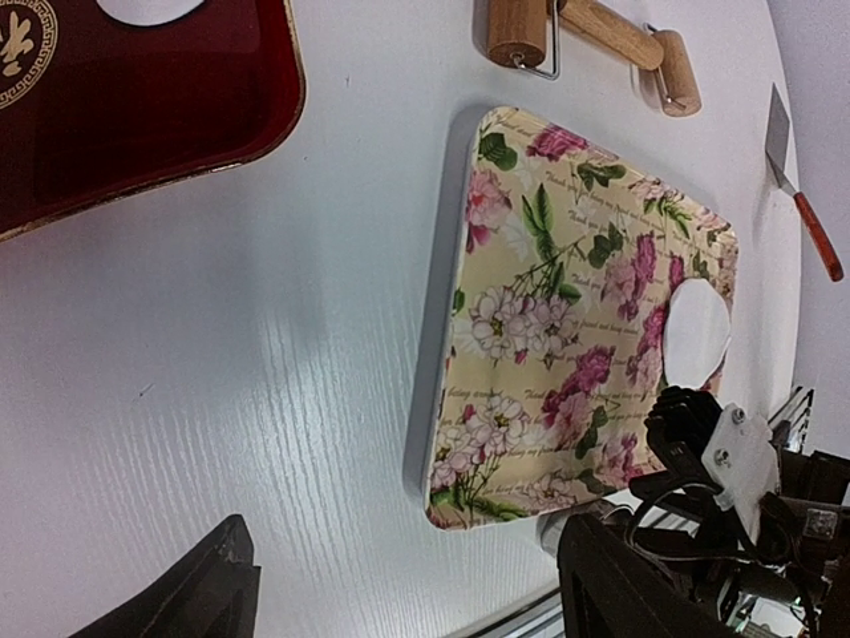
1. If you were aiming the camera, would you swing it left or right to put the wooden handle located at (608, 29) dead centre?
right
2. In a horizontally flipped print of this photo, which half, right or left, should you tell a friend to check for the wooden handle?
left
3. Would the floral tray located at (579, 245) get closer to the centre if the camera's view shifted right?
yes
